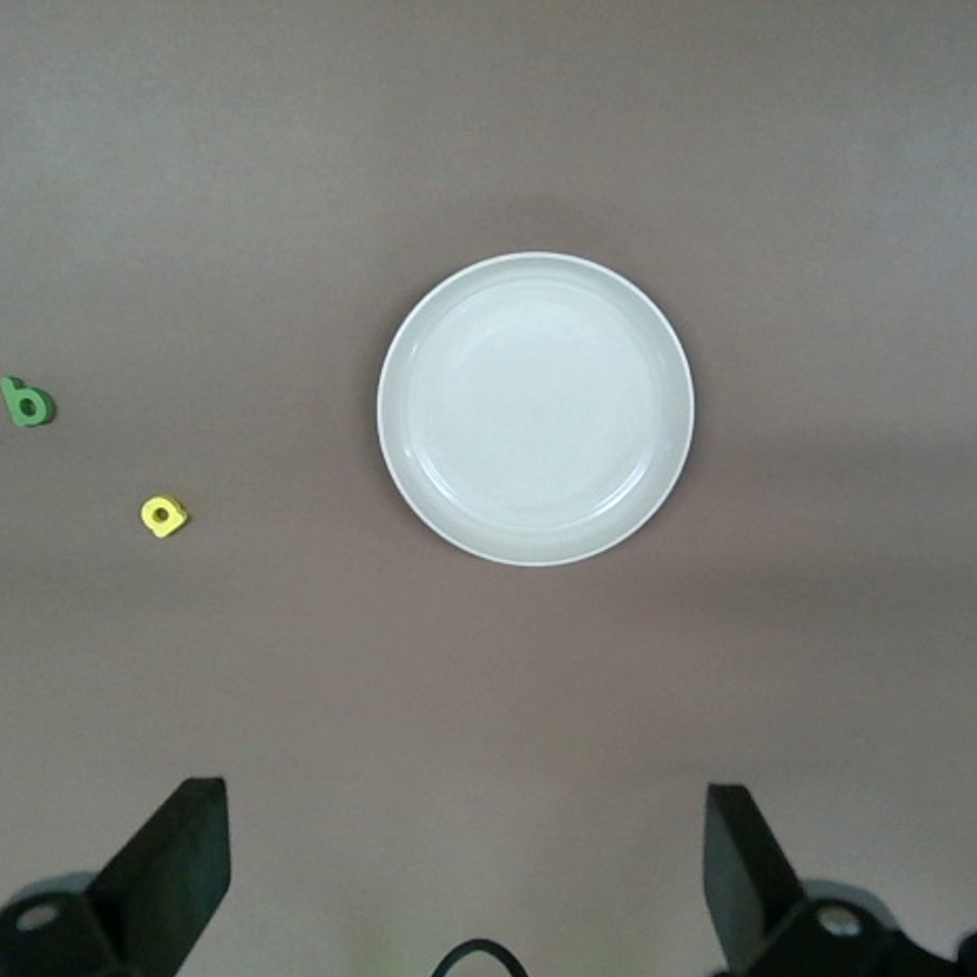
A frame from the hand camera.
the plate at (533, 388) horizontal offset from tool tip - 18 mm to the right.
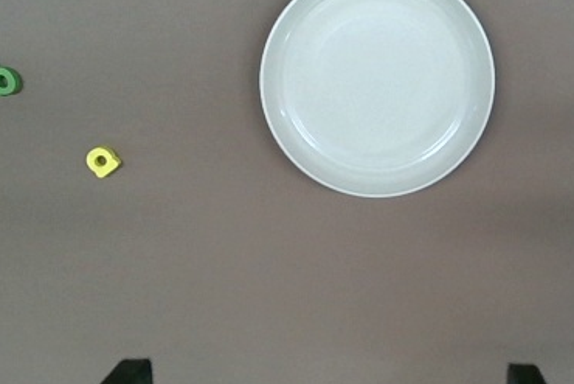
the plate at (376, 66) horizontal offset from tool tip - 16 mm to the right.
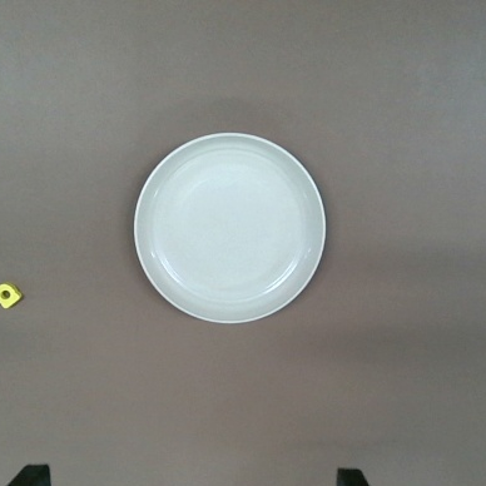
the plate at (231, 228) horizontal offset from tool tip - 16 mm to the right.
